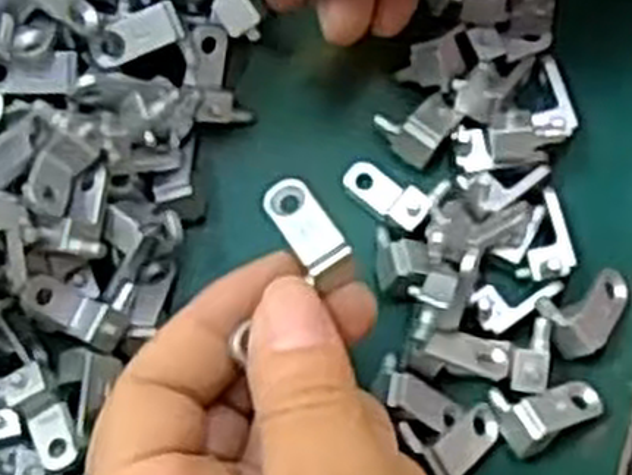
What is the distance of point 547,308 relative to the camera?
0.896 ft

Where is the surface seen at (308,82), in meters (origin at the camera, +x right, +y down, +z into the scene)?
(-0.002, -0.040, 0.299)

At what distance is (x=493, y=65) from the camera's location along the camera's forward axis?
28.8 centimetres

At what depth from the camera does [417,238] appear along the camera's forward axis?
280 millimetres

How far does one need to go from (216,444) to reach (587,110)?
0.131m

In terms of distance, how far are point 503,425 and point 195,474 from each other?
0.282 feet

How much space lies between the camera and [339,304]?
0.240 metres

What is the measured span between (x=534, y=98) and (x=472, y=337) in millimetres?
66

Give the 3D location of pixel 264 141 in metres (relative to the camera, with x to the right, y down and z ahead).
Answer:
(-0.013, -0.024, 0.295)

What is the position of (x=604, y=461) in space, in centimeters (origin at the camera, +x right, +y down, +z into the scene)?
(6.8, 5.3, 27.6)

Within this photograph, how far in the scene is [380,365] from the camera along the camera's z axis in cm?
27.7

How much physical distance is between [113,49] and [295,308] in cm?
9.0

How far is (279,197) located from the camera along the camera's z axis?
245 millimetres

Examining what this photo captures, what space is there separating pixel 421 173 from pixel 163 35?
7.2 centimetres

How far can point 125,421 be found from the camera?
220 mm

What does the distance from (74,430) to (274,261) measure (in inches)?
2.50

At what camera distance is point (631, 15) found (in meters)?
0.306

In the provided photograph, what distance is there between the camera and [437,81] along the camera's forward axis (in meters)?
0.290
